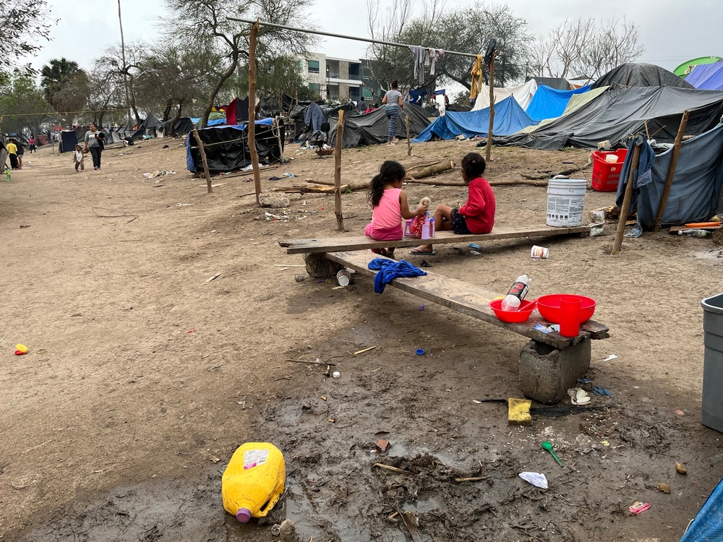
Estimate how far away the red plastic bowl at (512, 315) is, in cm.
311.9
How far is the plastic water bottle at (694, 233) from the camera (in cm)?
620.3
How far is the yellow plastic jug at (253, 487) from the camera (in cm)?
232.0
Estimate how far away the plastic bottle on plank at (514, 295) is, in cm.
323.6
